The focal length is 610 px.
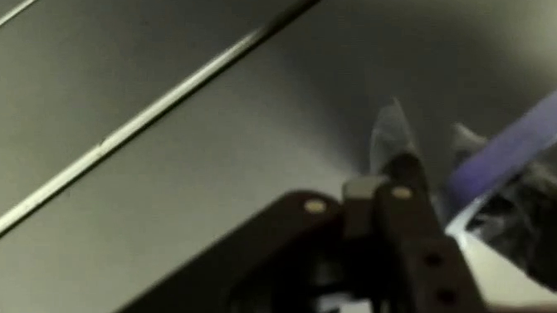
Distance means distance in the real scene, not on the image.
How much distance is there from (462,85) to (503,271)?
57 millimetres

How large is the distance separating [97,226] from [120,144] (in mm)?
30

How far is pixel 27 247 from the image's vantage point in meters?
0.212

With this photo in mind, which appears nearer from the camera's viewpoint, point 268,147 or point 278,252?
point 278,252

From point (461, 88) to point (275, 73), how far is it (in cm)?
6.3

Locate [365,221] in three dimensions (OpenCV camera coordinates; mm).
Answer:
(18, 13, 126)

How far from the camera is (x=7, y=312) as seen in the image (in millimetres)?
205

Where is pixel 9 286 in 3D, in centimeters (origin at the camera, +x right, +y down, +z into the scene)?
(-8.8, 4.2, 20.9)

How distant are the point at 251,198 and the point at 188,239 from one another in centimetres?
2.3

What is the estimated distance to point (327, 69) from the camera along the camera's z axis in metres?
0.202

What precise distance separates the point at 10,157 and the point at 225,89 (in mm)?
83

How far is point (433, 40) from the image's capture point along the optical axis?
0.632ft

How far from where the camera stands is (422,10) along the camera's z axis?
198 millimetres

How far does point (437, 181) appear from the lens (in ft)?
0.572

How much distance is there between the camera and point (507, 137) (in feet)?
0.464

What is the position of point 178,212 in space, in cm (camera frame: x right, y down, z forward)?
(-3.2, 1.8, 19.9)

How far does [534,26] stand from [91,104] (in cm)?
15.4

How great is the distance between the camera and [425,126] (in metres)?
0.183

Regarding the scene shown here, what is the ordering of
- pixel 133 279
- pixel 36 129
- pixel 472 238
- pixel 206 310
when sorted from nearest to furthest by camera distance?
pixel 206 310 < pixel 472 238 < pixel 133 279 < pixel 36 129

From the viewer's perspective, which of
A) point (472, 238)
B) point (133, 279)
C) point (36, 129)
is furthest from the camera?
point (36, 129)

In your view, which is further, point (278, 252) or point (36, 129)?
point (36, 129)

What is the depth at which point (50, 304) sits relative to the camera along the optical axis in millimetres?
202

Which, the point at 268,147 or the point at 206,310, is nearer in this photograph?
the point at 206,310
